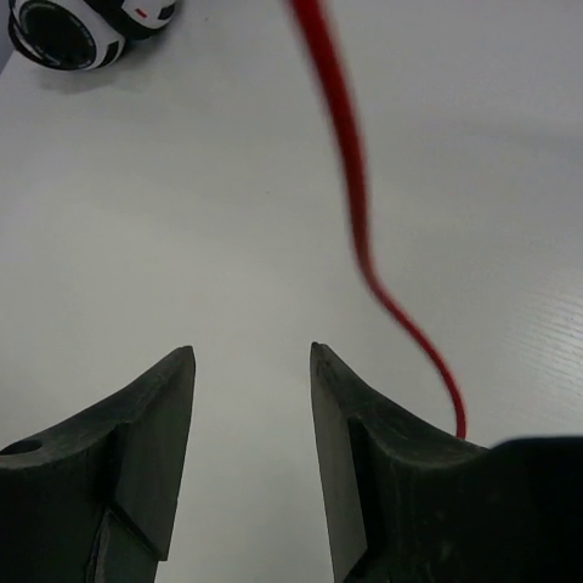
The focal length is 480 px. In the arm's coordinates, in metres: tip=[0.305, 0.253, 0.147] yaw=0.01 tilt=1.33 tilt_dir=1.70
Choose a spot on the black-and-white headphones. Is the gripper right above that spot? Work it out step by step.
Black-and-white headphones: at (64, 35)
Spot straight below the gripper: (365, 418)
Offset right in the picture ≈ -0.210 m
Offset up in the picture ≈ 0.332 m
Picture right, in the arm's axes = (cos(yaw), sin(yaw)) = (cos(0.01), sin(0.01)) = (1.000, 0.010)
Picture up, in the arm's axes = (-sin(yaw), cos(yaw)) = (-0.010, 1.000)
Move = offset right * picture right + offset up * picture up = -0.210 * (1.000, 0.010) + 0.332 * (-0.010, 1.000) = (-0.213, 0.330) m
Goal = tip + move = (0.305, 0.253) + (-0.213, 0.330) = (0.092, 0.583) m
Length of the move = sqrt((-0.213)^2 + 0.330^2) = 0.393 m
Lined up (within 0.02 m)? 0.393 >= 0.02, so no
